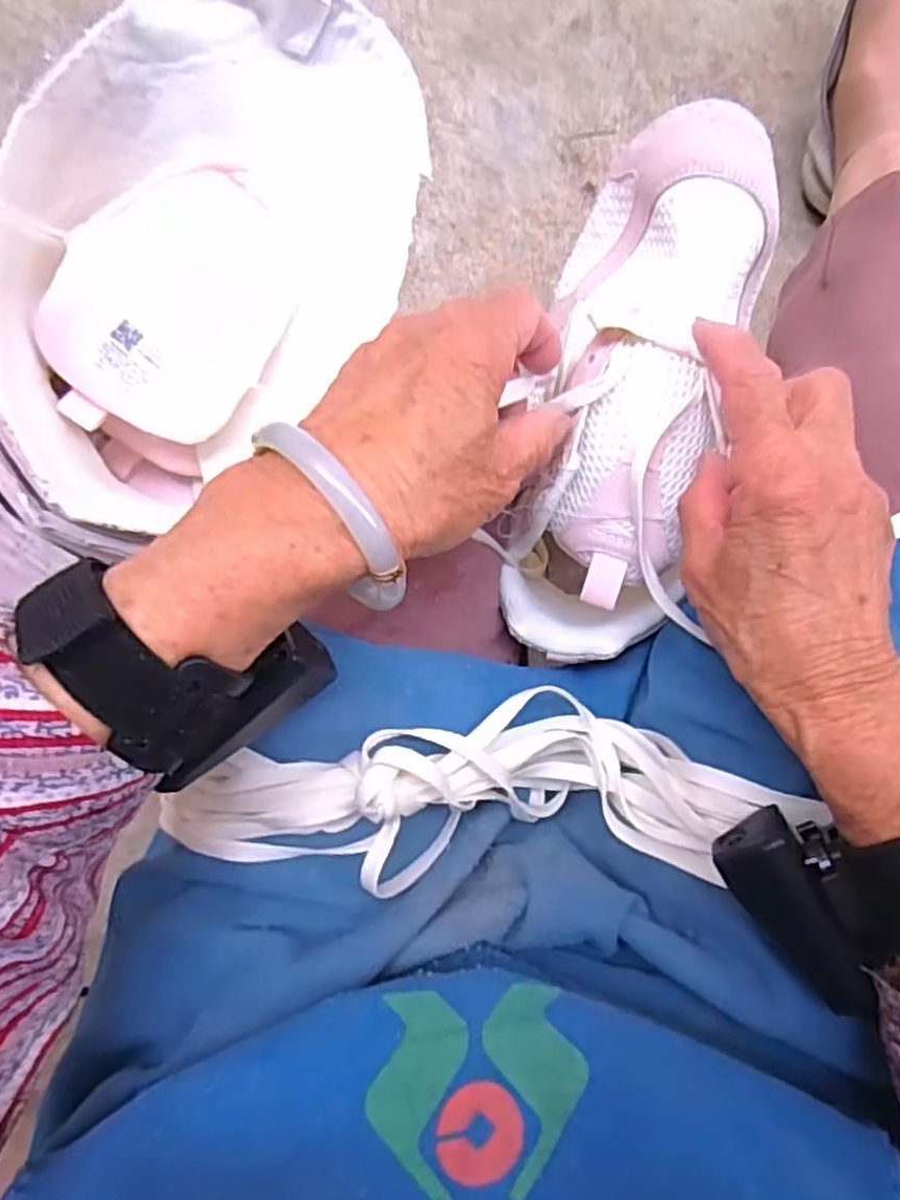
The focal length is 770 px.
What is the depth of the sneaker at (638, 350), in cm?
33.3
